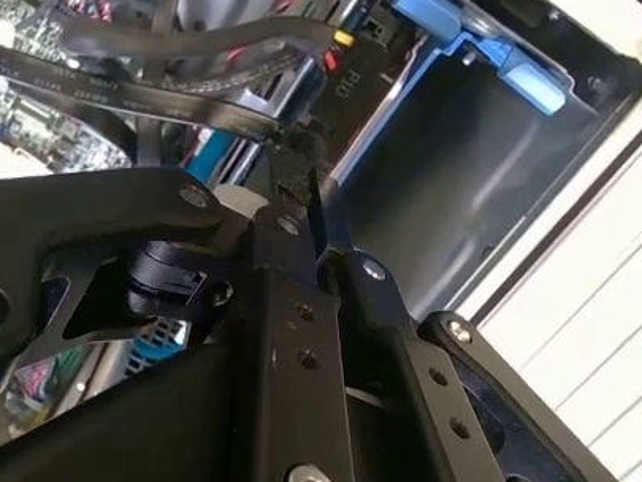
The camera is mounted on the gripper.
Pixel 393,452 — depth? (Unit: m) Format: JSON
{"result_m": 0.085}
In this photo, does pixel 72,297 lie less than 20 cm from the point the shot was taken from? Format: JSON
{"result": true}
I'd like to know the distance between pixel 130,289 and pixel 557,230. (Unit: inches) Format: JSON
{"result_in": 4.4}
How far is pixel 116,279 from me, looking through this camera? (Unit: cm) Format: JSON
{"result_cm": 10.3}
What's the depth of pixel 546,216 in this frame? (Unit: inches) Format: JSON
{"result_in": 6.5}
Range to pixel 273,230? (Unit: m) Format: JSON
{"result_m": 0.115}
